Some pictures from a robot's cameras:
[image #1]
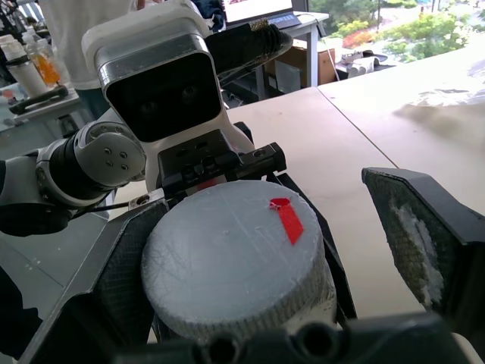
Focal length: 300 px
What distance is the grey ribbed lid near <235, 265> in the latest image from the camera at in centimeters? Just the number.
7.6
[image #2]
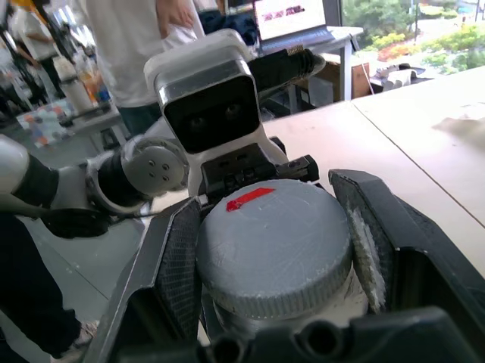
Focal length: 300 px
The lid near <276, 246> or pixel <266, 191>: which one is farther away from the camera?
pixel <266, 191>
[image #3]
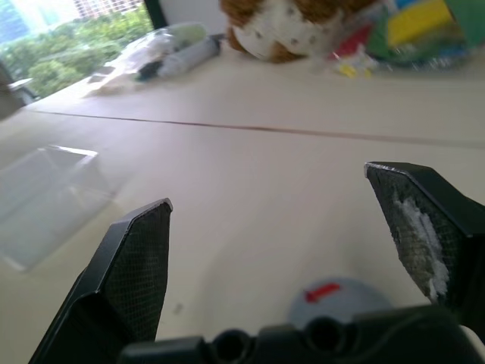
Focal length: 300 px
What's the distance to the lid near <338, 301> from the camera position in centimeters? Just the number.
12.5
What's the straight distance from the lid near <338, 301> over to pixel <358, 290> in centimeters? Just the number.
1.0
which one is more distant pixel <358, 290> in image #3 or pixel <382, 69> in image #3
pixel <382, 69> in image #3
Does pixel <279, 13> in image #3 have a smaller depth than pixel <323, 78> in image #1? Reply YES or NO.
YES.
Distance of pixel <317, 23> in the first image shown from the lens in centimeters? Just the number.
111.1
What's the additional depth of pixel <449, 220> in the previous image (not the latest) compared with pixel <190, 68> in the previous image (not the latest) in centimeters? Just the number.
21.2
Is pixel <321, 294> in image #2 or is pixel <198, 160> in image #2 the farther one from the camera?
pixel <198, 160> in image #2
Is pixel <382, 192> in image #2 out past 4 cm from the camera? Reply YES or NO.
YES.
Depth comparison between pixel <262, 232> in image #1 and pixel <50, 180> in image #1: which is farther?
pixel <50, 180> in image #1
